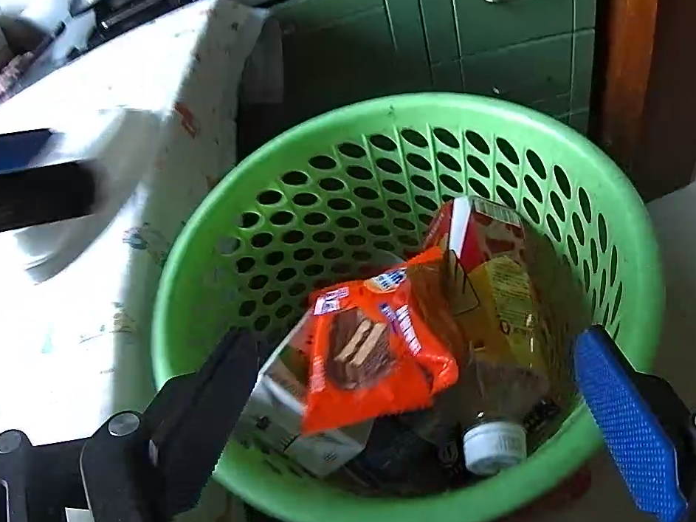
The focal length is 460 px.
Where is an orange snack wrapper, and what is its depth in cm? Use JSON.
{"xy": [387, 342], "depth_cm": 19.4}
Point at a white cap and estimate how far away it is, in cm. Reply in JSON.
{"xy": [494, 445], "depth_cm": 19.0}
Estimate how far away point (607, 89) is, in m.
0.986
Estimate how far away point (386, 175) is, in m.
0.343
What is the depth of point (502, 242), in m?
0.284
